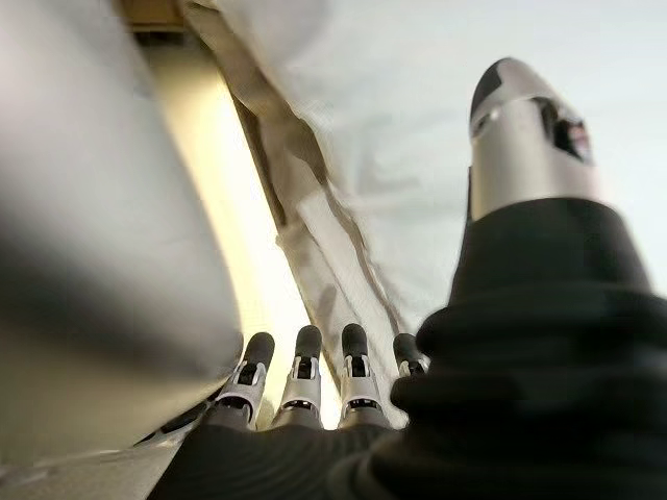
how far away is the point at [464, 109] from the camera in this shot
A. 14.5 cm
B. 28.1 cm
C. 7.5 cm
B. 28.1 cm

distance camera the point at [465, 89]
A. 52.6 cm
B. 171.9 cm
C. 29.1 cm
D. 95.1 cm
C. 29.1 cm

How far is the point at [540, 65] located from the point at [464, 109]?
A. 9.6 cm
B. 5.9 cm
A. 9.6 cm

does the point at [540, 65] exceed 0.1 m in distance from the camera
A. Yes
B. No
A. Yes

